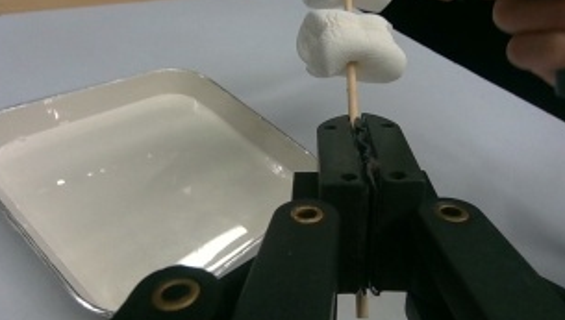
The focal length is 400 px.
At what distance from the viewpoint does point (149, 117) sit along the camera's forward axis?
0.280 m

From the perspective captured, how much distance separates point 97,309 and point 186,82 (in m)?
0.179

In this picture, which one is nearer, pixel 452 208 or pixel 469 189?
pixel 452 208

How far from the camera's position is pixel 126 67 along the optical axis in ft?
1.049

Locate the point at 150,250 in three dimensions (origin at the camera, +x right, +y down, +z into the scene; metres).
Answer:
(-0.064, 0.044, 0.207)

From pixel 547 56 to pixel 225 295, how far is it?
162mm

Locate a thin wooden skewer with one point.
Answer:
(351,97)

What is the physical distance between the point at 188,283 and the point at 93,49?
31.8 centimetres

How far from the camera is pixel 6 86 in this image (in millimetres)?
273

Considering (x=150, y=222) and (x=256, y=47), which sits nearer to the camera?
(x=150, y=222)

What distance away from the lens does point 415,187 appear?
0.077m

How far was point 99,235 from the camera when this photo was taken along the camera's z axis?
8.14 inches

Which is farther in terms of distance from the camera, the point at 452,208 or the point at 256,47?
the point at 256,47

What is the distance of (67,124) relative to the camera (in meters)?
0.256

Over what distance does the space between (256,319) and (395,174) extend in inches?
1.66

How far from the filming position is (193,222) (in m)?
0.225

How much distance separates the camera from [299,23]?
47.0 cm

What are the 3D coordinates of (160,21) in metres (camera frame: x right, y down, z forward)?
(-0.116, -0.133, 0.388)
